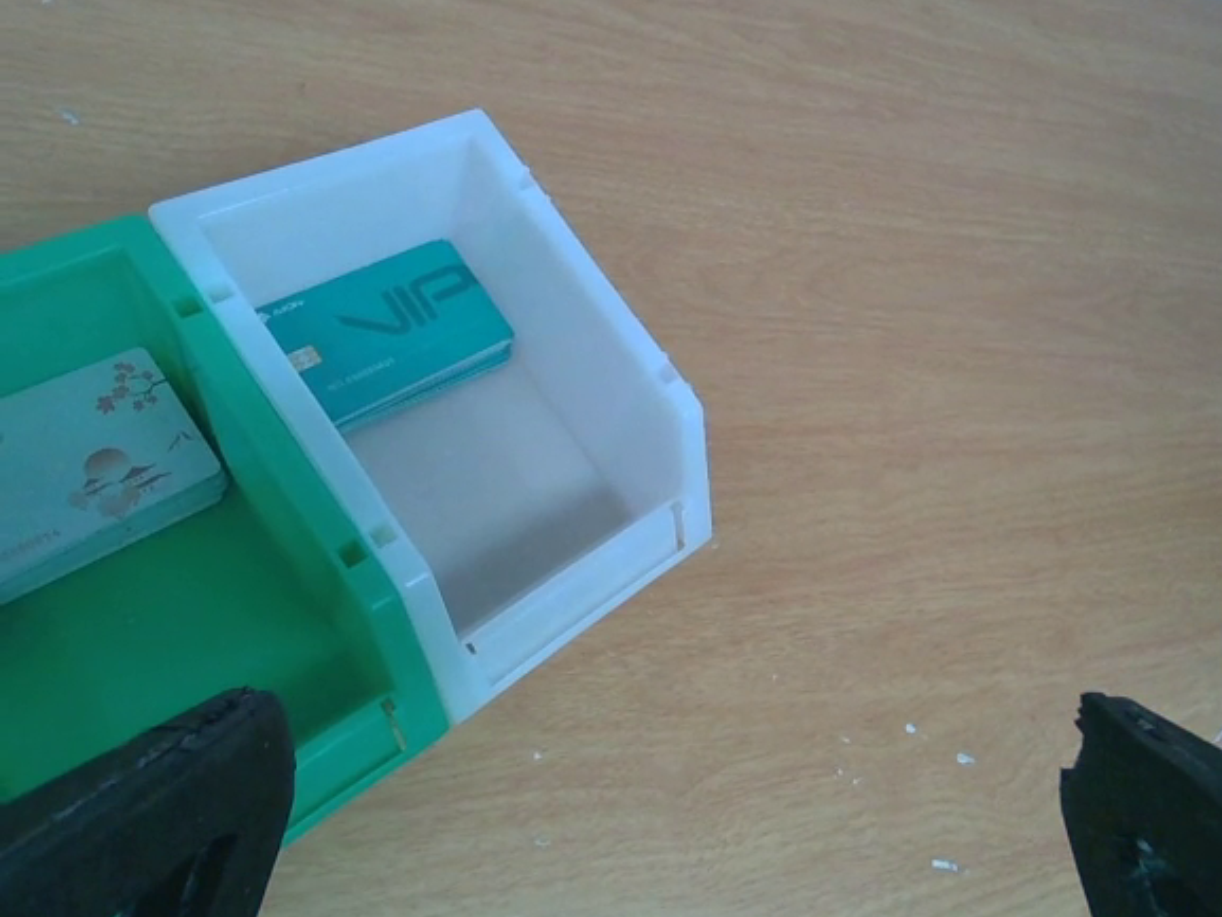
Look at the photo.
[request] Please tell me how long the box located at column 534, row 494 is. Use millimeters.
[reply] About 183 millimeters, I think.
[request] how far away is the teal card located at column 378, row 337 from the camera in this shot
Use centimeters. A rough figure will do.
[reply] It's about 32 centimeters away.
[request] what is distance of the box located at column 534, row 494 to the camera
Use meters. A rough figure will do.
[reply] Around 0.34 meters.
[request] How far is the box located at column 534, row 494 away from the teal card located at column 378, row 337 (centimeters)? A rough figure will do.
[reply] Close to 9 centimeters.
